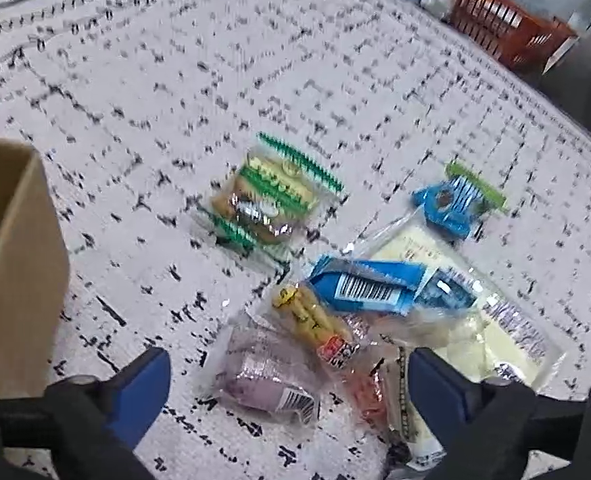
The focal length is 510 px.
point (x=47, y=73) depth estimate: 30.3 cm.
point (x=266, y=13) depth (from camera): 41.2 cm.
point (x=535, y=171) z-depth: 40.5 cm.
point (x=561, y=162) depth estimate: 42.8 cm.
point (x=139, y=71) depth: 32.5 cm.
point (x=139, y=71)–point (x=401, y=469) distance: 29.5 cm.
